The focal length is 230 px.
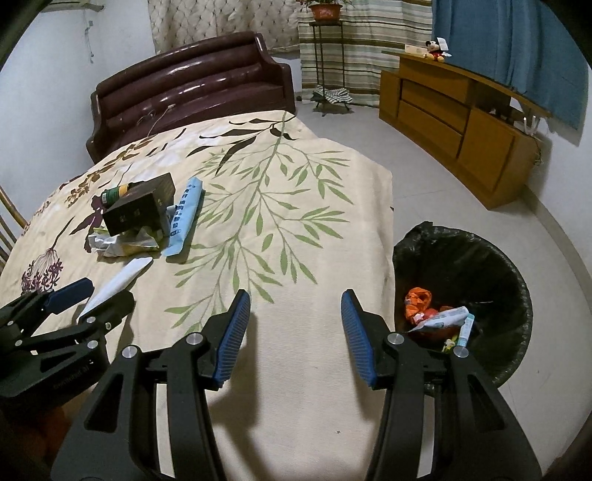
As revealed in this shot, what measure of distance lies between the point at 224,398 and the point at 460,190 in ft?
4.797

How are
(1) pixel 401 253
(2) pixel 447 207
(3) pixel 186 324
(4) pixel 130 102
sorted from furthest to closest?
(4) pixel 130 102, (2) pixel 447 207, (1) pixel 401 253, (3) pixel 186 324

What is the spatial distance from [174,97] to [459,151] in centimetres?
234.4

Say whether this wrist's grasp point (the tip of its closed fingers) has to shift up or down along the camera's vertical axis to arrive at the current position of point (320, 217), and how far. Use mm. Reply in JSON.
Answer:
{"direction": "up", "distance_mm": 53}

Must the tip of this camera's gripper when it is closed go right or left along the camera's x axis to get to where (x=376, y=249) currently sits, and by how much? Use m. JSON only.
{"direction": "right", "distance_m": 0.055}

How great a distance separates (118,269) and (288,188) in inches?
6.92

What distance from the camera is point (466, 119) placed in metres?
0.883

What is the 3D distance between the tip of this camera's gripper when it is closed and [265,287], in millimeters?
23

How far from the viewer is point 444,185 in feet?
3.669

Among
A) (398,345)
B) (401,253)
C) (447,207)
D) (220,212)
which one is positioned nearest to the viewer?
(398,345)

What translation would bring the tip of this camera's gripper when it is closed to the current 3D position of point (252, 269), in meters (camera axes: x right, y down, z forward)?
(-0.030, -0.017, 0.019)

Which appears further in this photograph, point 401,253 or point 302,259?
point 401,253

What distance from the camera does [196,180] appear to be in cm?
20.4

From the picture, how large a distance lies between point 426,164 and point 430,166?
30 mm

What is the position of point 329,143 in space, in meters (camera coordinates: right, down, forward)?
(0.040, -0.116, 0.258)

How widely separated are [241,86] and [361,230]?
2.317 m

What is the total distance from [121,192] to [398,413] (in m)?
0.311

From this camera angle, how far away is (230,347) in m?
0.079

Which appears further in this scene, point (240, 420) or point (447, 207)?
point (447, 207)

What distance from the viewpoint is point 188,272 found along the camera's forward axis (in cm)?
15.4

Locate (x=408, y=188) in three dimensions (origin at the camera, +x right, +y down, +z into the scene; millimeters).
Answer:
(609, -275, 1119)

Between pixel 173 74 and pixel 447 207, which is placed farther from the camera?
pixel 173 74

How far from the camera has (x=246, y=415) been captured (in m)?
0.089

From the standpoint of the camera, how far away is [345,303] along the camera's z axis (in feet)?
0.364

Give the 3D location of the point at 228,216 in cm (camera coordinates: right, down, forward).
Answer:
(-5.7, -1.9, 18.8)

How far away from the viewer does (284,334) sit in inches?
4.63

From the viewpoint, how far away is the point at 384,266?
0.152m
